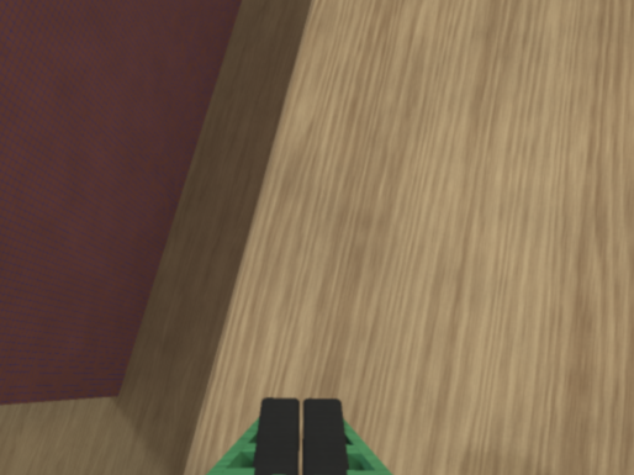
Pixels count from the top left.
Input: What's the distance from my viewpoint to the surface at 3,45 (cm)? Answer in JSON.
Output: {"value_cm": 48.3}
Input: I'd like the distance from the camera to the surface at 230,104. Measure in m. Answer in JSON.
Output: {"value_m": 1.032}
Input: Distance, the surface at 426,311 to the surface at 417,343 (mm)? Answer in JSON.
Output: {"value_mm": 12}
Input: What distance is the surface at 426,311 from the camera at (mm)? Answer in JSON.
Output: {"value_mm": 191}
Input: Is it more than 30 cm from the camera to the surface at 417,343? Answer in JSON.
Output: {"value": false}
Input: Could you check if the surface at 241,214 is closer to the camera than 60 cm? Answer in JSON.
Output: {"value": false}
